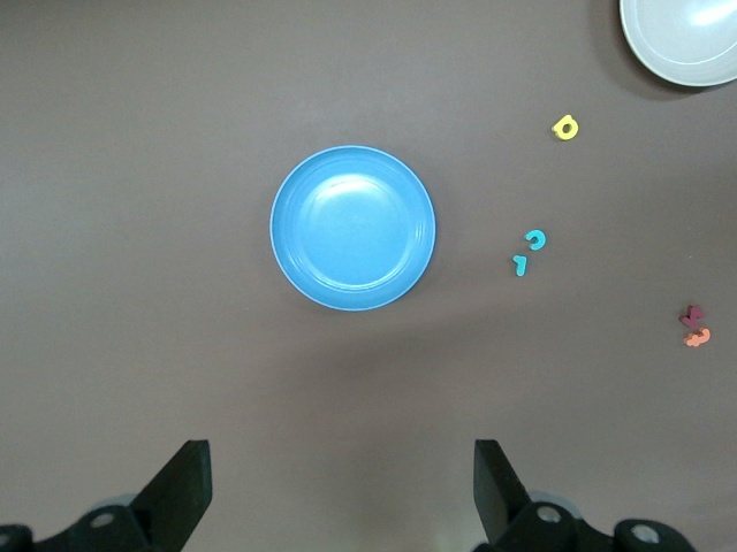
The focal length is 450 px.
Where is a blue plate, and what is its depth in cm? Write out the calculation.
Pixel: (351, 213)
Opposite edges: (352, 145), (352, 309)
Apparent size = 309 - 145 = 164 px
True size ≈ 19.7 cm
Depth = focal length × true size / apparent size = 450 × 19.7 / 164 = 54.1 cm
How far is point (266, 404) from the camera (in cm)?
60.6
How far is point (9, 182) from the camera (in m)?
0.551
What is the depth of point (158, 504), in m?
0.114
